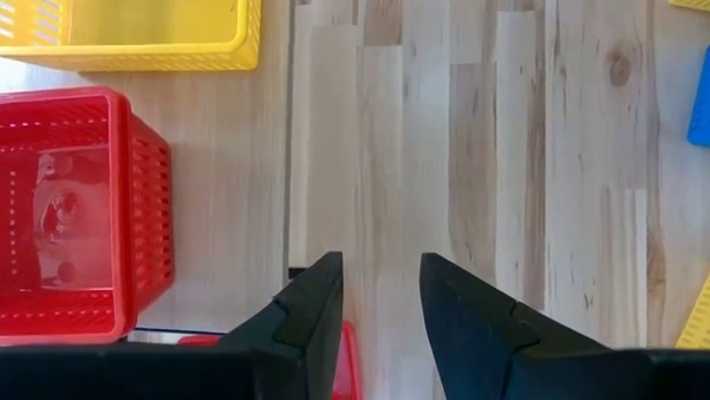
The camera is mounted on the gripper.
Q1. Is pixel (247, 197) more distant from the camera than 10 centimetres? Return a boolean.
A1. true

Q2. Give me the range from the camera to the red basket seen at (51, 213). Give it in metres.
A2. 0.233 metres

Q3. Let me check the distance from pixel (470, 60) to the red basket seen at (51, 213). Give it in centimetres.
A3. 35.5 centimetres

